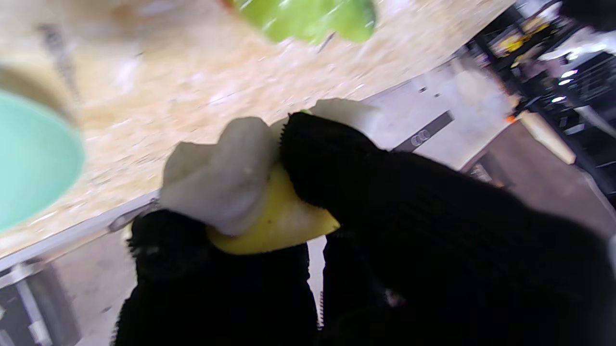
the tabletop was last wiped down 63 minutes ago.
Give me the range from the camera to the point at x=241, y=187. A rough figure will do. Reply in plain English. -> The distance between the camera and the point at x=241, y=187 comes out to 73 millimetres.
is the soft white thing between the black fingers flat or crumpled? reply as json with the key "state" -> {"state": "crumpled"}
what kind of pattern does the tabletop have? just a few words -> mottled tan wood-chip look
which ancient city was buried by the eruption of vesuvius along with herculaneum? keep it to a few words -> pompeii
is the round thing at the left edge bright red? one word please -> no
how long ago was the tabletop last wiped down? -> it was last wiped down 63 minutes ago.
